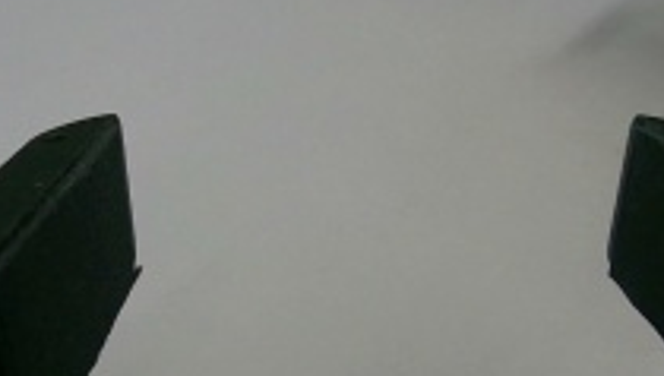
Estimate the camera's range to the surface at x=11, y=83. Round it. Tell me briefly.
Depth: 29cm.
depth from camera for the surface at x=235, y=298
Round it. Tell me briefly.
Roughly 22cm.
Tell me if the surface at x=292, y=131 is nearer to the camera than 15cm. Reply YES or NO.
NO
Which one's nearer, the surface at x=456, y=33 or the surface at x=93, y=58? Tell me briefly.
The surface at x=93, y=58 is the nearer one.
What is the depth value of the surface at x=396, y=74? Round it. Tell me briefly.
Looks like 34cm.
I want to know how far the surface at x=184, y=83 is from the camera. Round it. Tell me briefly.
It's about 31cm away.
